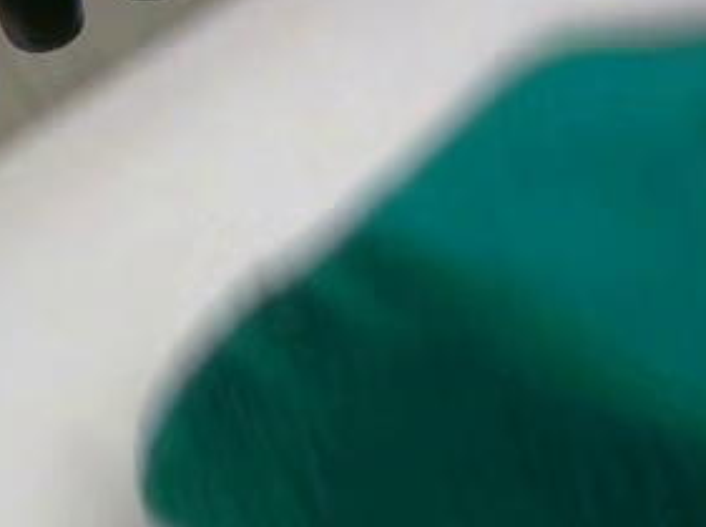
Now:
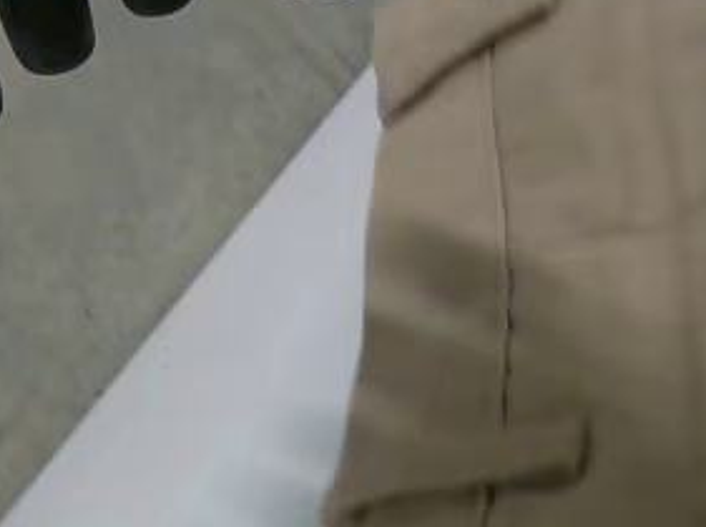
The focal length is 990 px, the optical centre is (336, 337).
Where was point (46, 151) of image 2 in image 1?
out of view
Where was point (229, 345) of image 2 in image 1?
out of view
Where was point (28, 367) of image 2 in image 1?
out of view
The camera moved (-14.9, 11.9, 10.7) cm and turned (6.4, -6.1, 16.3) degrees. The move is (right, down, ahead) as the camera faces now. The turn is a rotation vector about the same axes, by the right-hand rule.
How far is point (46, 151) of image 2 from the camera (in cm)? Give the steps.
In image 1: out of view, so can't triangulate
Estimated depth ≈ 49.6 cm
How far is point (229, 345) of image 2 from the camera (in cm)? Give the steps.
In image 1: out of view, so can't triangulate
Estimated depth ≈ 42.4 cm
